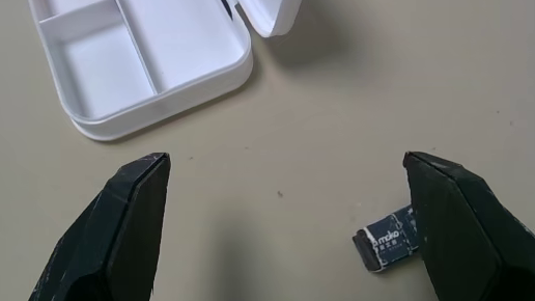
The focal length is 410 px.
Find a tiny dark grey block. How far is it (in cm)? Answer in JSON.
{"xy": [392, 248], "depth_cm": 14.6}
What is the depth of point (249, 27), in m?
0.20
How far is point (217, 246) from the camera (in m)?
0.16
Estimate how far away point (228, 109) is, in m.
0.18
